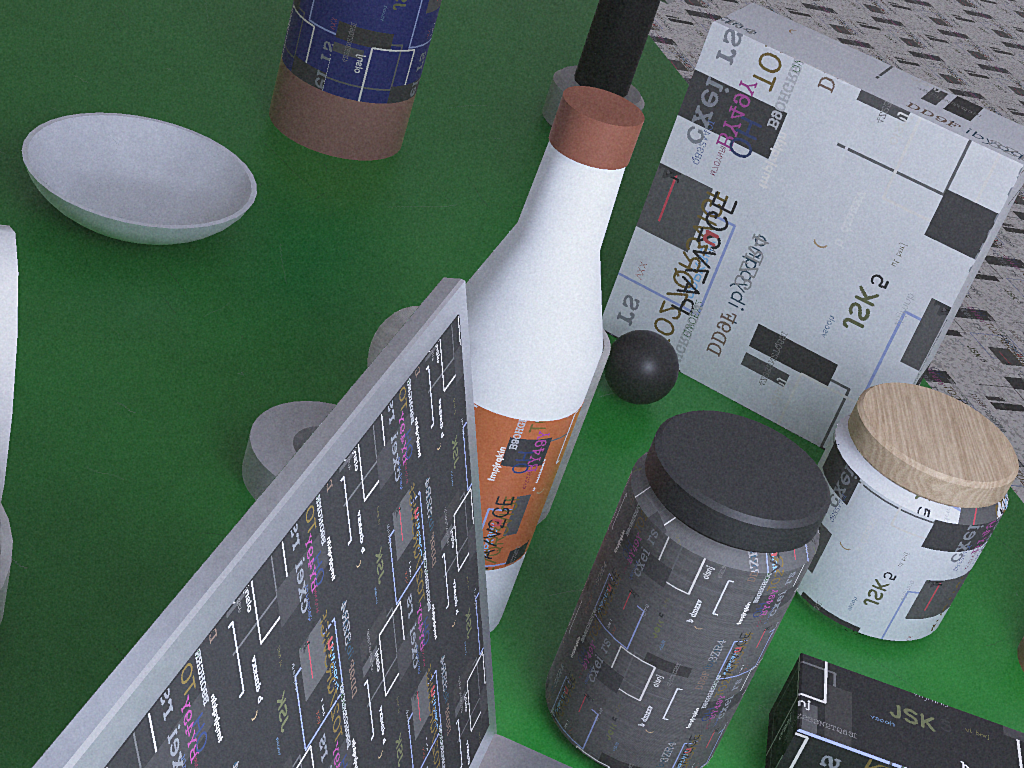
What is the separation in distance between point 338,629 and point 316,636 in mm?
15

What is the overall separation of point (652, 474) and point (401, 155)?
0.501 meters

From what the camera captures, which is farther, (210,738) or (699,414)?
(699,414)

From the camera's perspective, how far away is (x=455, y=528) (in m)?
0.527

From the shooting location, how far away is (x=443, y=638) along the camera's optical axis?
0.525 m

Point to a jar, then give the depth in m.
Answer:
[686,591], 0.560 m

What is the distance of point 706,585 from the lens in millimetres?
556

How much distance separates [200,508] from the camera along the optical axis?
674 millimetres

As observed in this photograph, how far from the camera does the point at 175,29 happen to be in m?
1.078

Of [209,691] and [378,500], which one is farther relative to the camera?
[378,500]

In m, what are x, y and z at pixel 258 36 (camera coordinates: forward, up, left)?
(1.109, 0.244, 0.178)

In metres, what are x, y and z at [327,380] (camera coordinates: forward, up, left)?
(0.781, 0.002, 0.091)

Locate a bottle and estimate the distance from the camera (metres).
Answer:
(542, 324), 0.572 metres

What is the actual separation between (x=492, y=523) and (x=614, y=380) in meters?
0.229

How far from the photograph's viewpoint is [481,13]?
1.277 metres

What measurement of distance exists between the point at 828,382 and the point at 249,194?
32.9 cm

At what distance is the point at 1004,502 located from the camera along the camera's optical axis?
71.3cm

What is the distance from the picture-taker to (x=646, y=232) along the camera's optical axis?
86.5cm

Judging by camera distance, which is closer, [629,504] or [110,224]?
[629,504]
